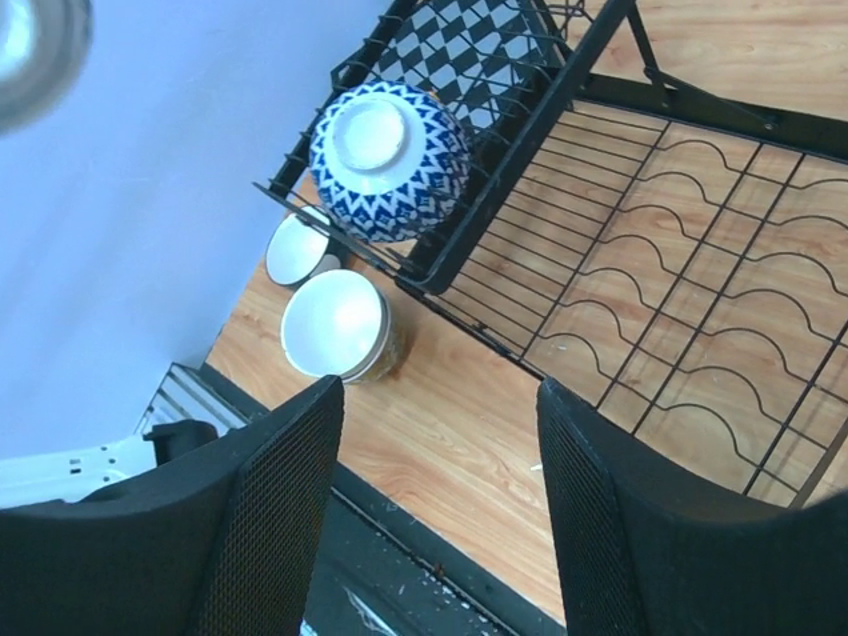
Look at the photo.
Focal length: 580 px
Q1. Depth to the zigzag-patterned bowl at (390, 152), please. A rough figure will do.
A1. About 14 inches

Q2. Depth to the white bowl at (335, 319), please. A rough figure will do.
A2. About 26 inches

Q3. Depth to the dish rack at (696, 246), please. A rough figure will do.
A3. About 20 inches

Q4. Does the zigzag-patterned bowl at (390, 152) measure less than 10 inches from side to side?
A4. Yep

